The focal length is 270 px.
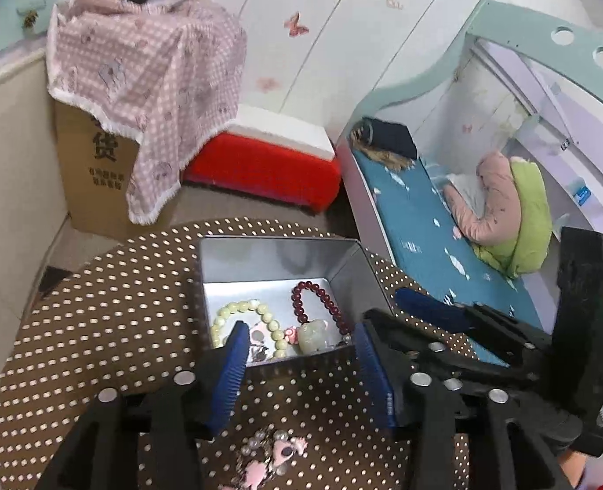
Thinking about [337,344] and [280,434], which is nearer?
[280,434]

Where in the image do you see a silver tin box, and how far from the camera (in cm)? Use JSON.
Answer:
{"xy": [277, 255], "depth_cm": 22.7}

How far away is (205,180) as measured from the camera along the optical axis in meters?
1.25

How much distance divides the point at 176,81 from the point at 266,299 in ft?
1.97

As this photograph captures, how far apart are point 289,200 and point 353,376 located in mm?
1246

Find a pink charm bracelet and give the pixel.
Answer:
(266, 461)

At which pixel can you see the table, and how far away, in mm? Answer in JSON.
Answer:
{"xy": [97, 325], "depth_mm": 167}

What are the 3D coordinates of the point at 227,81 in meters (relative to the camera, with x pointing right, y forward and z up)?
(-0.318, 0.990, 0.704)

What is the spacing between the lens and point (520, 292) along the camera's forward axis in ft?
3.98

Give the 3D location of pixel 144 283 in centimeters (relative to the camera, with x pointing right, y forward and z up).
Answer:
(-13.8, 20.9, -3.2)

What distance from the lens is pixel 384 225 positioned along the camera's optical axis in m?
1.01

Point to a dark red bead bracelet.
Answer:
(317,301)

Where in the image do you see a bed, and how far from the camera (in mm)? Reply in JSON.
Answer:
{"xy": [436, 237], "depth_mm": 1100}

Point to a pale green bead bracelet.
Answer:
(247, 312)

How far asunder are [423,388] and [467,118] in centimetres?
189.3

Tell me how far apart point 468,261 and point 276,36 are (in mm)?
1429

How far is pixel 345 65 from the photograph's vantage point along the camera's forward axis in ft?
3.90

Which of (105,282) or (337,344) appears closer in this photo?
(105,282)

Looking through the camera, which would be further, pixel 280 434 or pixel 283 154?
pixel 283 154

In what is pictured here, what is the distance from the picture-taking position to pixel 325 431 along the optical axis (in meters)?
0.19

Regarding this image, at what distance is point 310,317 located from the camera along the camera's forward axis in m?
0.25

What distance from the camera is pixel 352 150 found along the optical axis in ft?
4.42

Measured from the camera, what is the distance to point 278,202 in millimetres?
1491
